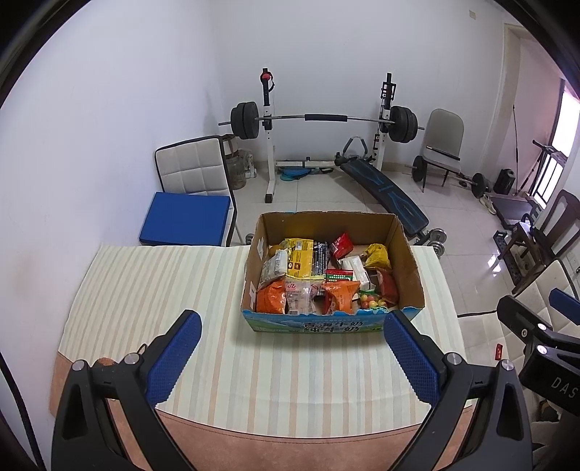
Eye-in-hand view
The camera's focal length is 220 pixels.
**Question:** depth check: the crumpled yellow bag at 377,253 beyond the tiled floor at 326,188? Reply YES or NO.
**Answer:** NO

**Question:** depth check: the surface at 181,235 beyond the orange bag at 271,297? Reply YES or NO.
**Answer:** YES

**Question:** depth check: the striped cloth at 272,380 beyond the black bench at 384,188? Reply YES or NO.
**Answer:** NO

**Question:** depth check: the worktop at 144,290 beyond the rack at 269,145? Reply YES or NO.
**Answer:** NO

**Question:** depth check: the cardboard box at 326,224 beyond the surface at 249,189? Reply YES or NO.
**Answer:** NO

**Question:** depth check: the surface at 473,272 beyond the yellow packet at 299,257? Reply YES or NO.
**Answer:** YES

